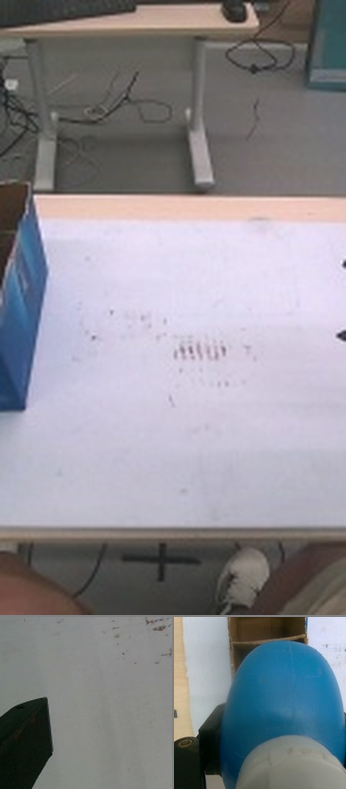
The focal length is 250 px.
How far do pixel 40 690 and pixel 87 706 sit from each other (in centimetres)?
5.5

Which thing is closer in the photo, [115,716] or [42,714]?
[42,714]

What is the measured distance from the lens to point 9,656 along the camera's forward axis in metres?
0.297

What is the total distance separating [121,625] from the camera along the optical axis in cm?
29.5

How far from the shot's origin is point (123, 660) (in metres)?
0.290

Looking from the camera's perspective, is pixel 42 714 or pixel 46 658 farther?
pixel 46 658

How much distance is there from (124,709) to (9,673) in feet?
0.441

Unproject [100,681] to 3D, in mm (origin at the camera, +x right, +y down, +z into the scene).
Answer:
(18, -25, 288)

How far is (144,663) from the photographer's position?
0.288 m

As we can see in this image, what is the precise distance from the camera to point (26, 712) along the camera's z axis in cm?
8.6

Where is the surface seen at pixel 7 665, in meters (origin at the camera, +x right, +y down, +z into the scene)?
(-0.085, -0.042, 0.296)

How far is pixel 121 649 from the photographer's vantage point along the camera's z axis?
29.1 centimetres

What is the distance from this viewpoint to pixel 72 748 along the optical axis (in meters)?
0.282

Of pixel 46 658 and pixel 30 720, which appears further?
pixel 46 658

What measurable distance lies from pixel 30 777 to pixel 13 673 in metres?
0.228

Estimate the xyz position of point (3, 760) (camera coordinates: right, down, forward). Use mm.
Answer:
(-20, 14, 69)

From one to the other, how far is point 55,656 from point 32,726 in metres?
0.220

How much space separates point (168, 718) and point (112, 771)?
0.286 ft

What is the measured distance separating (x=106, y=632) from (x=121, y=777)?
16.8cm

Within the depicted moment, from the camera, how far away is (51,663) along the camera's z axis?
11.57 inches

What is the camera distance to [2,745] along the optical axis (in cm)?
6.8
